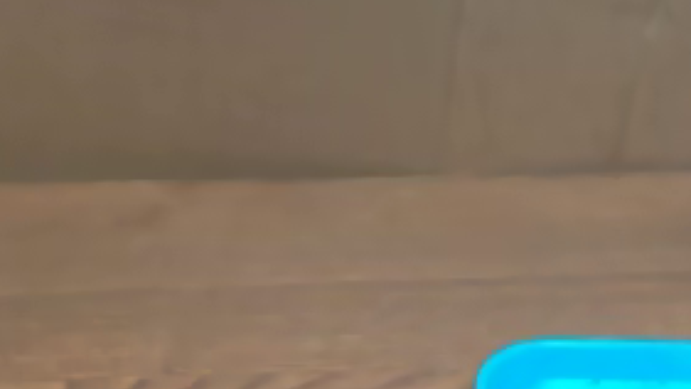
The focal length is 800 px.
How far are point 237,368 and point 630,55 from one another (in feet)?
1.294

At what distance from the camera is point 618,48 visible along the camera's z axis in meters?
0.618

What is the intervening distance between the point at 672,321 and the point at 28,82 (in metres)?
0.464

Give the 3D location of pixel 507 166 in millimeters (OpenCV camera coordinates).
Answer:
(128, -21, 652)

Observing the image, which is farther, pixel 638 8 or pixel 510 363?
pixel 638 8

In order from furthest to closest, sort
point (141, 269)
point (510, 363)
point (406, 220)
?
point (406, 220)
point (141, 269)
point (510, 363)

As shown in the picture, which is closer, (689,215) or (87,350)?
(87,350)

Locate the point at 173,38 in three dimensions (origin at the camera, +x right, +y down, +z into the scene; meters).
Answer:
(-0.124, -0.110, 0.581)

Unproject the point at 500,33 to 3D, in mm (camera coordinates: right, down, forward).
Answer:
(111, -114, 601)

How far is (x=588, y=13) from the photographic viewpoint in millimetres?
603

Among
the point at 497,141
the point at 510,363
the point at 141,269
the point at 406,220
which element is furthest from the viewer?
the point at 497,141

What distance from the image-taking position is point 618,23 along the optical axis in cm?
60.9

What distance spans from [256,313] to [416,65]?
24.8 centimetres

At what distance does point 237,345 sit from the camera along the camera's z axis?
0.419 meters

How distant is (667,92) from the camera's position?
0.640 metres

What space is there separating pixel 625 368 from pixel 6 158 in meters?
0.470

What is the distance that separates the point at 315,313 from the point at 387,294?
0.048 meters

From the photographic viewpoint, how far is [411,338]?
1.417ft

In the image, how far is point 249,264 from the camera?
1.648 feet

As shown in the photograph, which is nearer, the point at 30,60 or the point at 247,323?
the point at 247,323

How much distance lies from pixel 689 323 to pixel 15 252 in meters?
0.413

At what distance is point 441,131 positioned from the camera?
0.632 meters

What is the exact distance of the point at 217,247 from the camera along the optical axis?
522 mm
